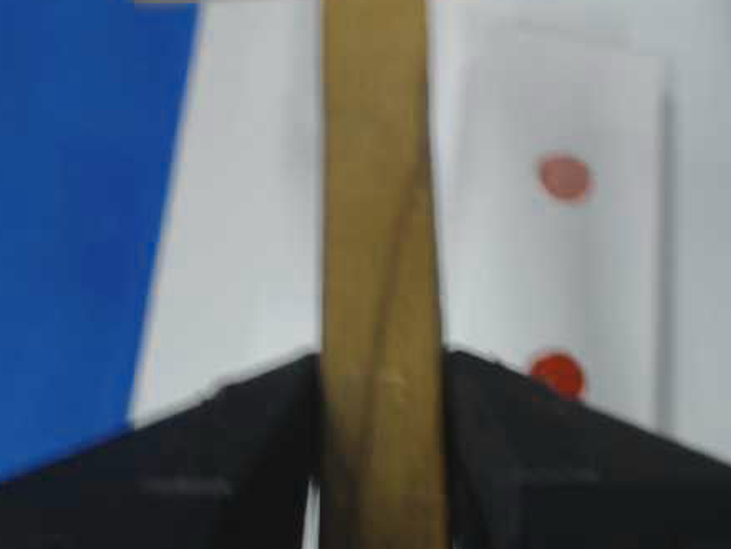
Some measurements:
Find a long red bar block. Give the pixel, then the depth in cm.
not found
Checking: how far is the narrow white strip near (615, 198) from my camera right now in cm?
31.5 centimetres
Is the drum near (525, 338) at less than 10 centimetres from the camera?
not in this picture
